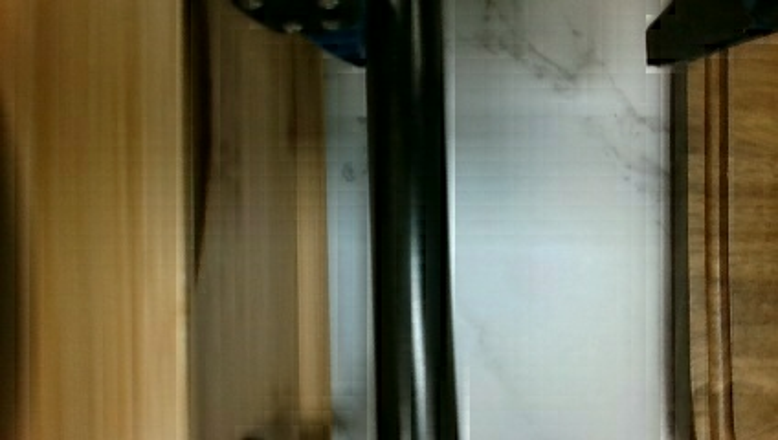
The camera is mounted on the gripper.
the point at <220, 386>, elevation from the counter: 97 millimeters.
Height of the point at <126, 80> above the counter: 129 millimeters.
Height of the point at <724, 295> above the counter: 16 millimeters.
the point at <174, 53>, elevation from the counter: 128 millimeters.
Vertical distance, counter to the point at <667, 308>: 0 millimeters.
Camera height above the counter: 232 millimeters.
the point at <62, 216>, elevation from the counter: 129 millimeters.
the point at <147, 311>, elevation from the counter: 129 millimeters.
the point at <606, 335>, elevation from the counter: 0 millimeters.
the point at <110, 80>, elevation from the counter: 129 millimeters.
